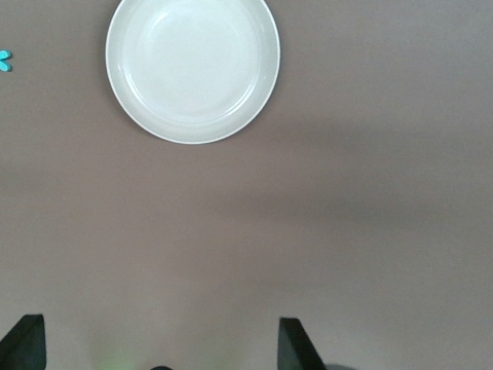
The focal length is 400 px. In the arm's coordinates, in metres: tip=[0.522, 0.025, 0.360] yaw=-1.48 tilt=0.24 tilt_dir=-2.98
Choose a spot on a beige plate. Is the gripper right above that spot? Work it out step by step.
Beige plate: at (192, 53)
Spot straight below the gripper: (174, 130)
Gap right in the picture: about 0.023 m
Gap up in the picture: about 0.091 m
Picture right, in the arm's axes = (cos(yaw), sin(yaw)) = (cos(-1.48), sin(-1.48)) = (0.091, -0.996)
Picture up, in the arm's axes = (-sin(yaw), cos(yaw)) = (0.996, 0.091)
Move = gap right * picture right + gap up * picture up = 0.023 * (0.091, -0.996) + 0.091 * (0.996, 0.091) = (0.093, -0.015) m
Goal = tip + move = (0.522, 0.025) + (0.093, -0.015) = (0.615, 0.010) m
Distance to move = sqrt(0.093^2 + (-0.015)^2) = 0.094 m
Lined up (within 0.02 m)? 0.094 >= 0.02, so no
